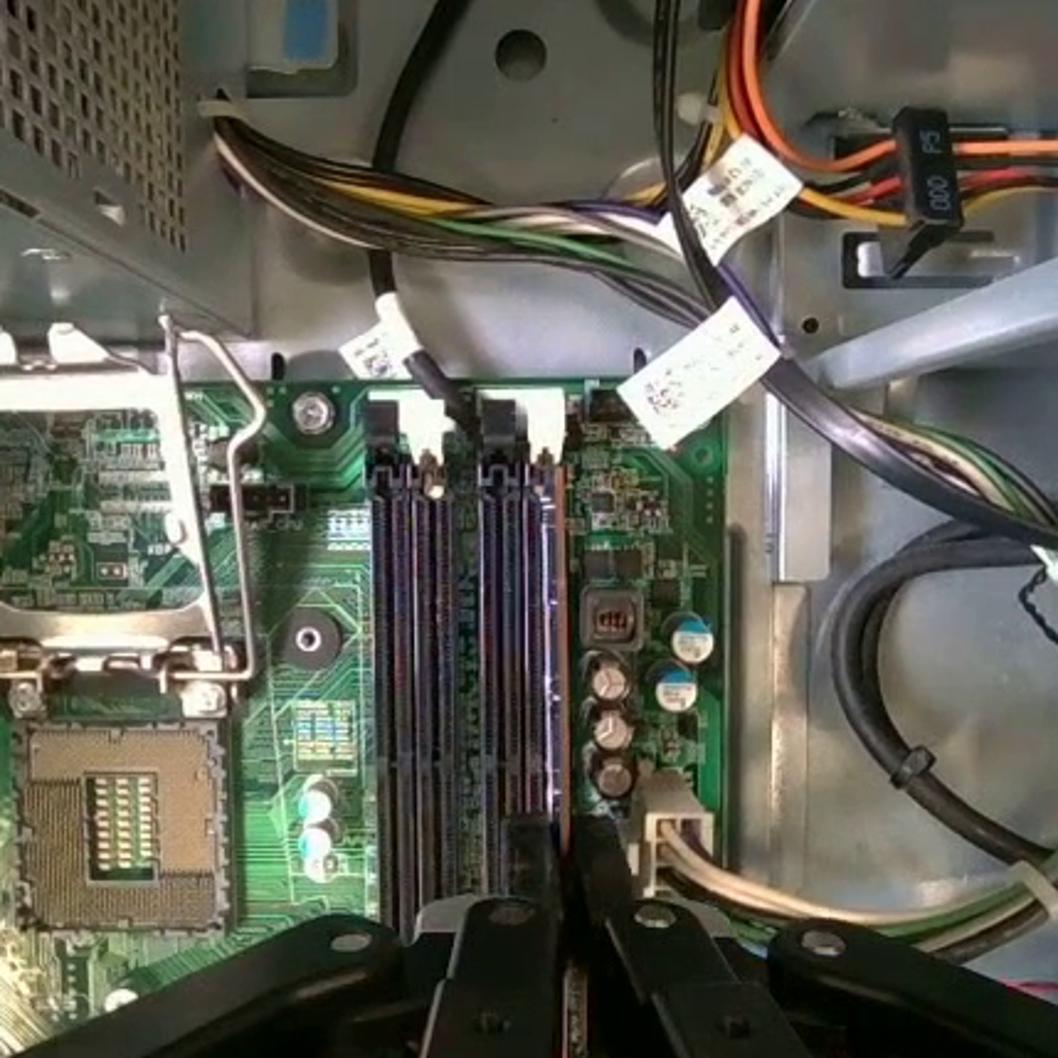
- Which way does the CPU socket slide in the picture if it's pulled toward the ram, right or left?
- right
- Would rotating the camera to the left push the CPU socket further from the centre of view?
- no
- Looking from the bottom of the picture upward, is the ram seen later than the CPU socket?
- yes
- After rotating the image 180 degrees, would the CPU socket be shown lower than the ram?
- no
